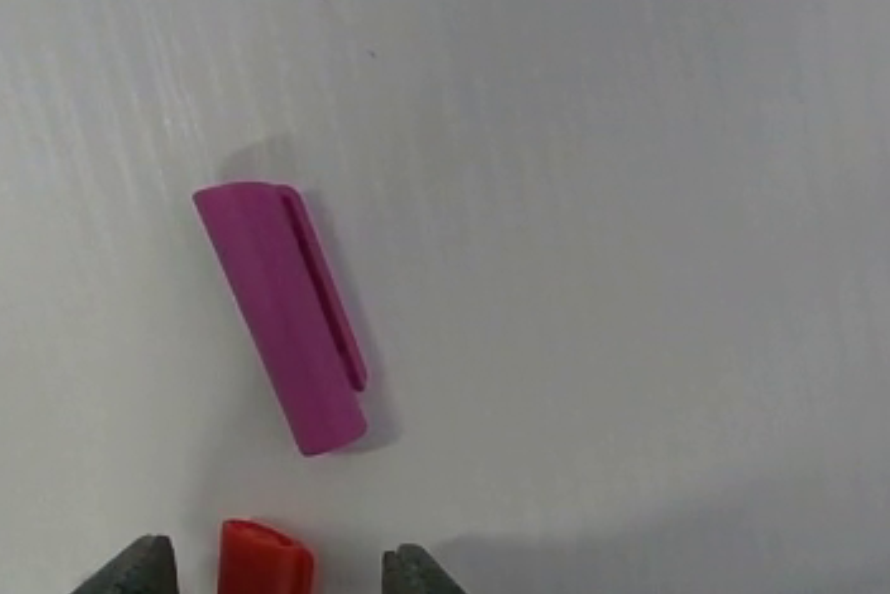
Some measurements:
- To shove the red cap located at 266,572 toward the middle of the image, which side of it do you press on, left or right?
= left
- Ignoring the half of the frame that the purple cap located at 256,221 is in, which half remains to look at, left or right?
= right
